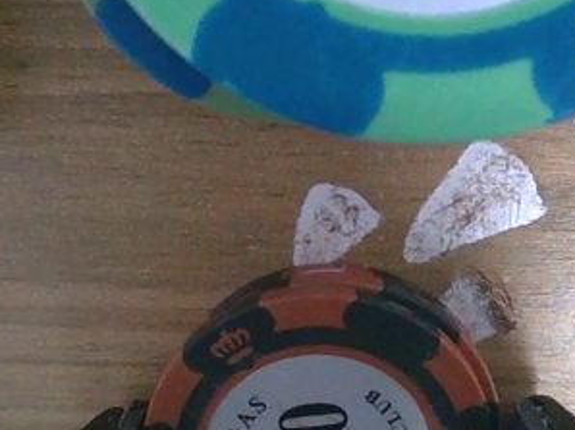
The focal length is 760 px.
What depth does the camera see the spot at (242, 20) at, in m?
0.04 meters
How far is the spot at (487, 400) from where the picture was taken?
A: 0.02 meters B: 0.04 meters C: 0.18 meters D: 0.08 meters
D
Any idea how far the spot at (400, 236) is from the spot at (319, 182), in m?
0.01 meters
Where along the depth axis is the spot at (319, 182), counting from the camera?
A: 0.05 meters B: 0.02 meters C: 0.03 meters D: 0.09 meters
D
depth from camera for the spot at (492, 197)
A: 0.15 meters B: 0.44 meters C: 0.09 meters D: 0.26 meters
C
